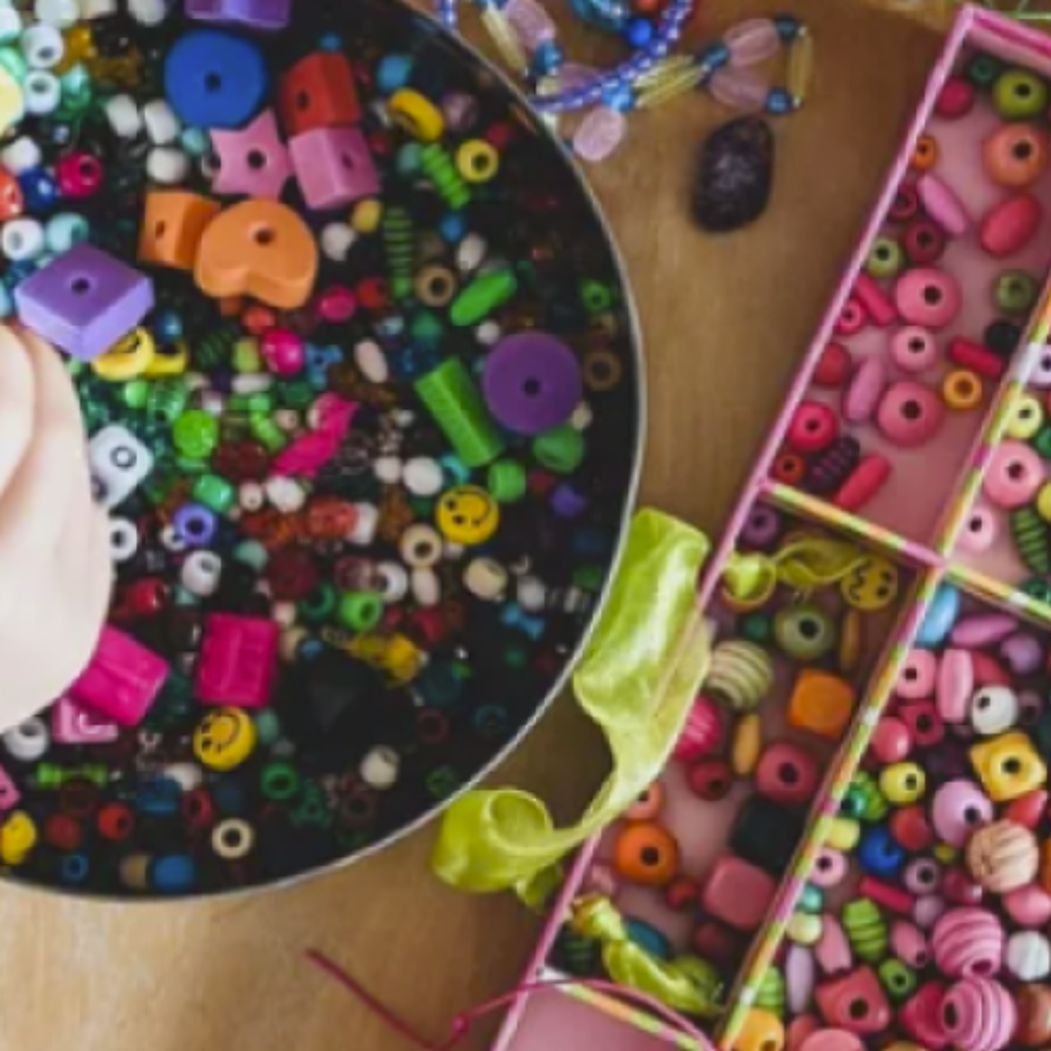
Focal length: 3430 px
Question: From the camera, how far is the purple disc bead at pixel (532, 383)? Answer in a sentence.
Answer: Seen from the camera, the purple disc bead at pixel (532, 383) lies at a depth of 40.9 centimetres.

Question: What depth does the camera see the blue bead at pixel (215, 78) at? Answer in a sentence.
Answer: The blue bead at pixel (215, 78) sits 41.5 centimetres from the camera.

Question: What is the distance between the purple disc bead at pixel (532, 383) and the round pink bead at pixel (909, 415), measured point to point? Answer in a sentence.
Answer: The distance separating the purple disc bead at pixel (532, 383) and the round pink bead at pixel (909, 415) is roughly 4.5 centimetres.

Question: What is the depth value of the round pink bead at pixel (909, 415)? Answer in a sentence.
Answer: In this image, the depth of the round pink bead at pixel (909, 415) is roughly 41.1 centimetres.

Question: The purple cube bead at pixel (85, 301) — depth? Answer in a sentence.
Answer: The depth at the purple cube bead at pixel (85, 301) is 40.6 centimetres.

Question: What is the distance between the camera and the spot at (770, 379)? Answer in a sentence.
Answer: The distance from the camera to the spot at (770, 379) is 41.7 centimetres.

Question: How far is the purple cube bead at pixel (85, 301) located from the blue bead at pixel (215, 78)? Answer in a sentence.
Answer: The purple cube bead at pixel (85, 301) and the blue bead at pixel (215, 78) are 3.2 centimetres apart.

